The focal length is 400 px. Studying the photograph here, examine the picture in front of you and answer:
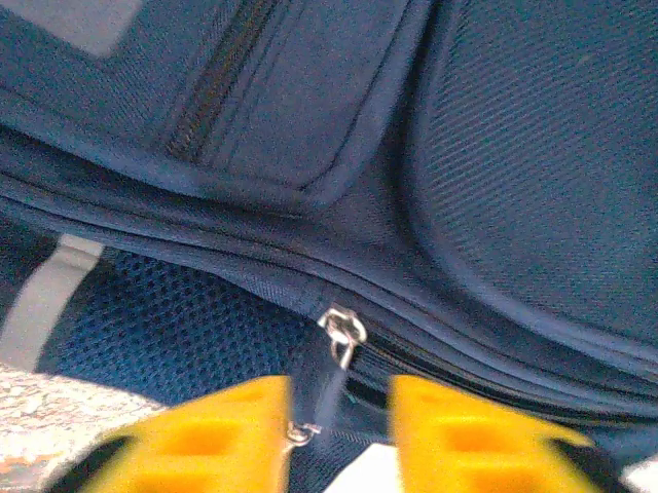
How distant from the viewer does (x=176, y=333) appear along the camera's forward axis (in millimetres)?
136

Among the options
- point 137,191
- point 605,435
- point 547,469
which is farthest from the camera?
point 605,435

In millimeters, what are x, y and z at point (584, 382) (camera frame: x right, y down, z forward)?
(105, 55, 162)

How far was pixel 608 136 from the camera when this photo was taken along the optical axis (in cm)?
13.7

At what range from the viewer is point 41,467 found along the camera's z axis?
5.68 inches

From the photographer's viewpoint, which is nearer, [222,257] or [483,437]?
[483,437]

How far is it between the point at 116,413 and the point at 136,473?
11.5 cm

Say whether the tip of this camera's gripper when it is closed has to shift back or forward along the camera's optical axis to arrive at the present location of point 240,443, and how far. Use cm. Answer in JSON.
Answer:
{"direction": "back", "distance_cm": 3.0}

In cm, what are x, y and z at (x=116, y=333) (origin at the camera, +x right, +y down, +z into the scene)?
(-6.9, 2.8, 13.1)

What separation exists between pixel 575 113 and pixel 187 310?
0.478ft

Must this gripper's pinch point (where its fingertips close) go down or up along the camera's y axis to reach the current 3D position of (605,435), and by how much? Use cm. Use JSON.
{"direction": "down", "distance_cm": 5.1}

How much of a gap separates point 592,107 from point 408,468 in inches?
5.11

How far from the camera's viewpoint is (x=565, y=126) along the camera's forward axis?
0.132 metres

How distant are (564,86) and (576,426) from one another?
0.466 ft

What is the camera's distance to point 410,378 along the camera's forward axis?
0.285 ft

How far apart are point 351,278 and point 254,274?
31 millimetres

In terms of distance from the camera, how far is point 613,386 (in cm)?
16.6

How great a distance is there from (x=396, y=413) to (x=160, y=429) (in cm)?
4.4

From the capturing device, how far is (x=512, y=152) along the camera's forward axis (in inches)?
5.54

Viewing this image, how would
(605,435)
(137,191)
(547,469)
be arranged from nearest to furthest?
(547,469) → (137,191) → (605,435)

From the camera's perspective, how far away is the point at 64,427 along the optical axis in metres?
0.147

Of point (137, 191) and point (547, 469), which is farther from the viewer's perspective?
point (137, 191)

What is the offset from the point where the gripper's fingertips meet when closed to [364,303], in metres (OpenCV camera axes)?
(0.011, -0.016, 0.042)

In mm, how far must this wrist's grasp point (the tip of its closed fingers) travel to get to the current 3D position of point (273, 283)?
47

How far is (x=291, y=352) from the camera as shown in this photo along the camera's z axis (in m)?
0.143

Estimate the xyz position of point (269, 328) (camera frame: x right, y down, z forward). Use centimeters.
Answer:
(-2.0, 2.9, 14.2)

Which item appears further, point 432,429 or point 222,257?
point 222,257
